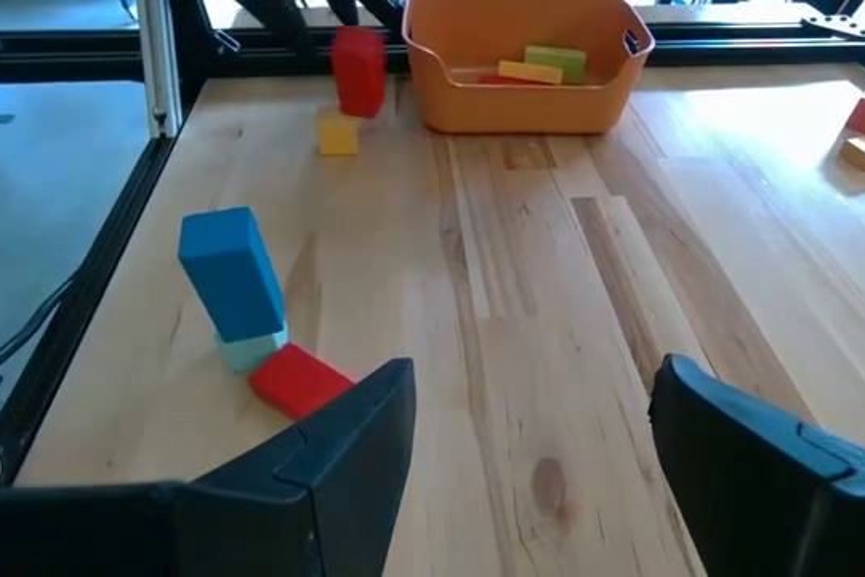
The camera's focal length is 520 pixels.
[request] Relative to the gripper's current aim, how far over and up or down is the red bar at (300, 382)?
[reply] 10.7 centimetres to the left, then 8.3 centimetres down
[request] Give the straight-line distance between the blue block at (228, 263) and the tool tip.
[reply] 17.5 centimetres
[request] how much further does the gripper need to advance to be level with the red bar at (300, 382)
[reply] 13.8 centimetres
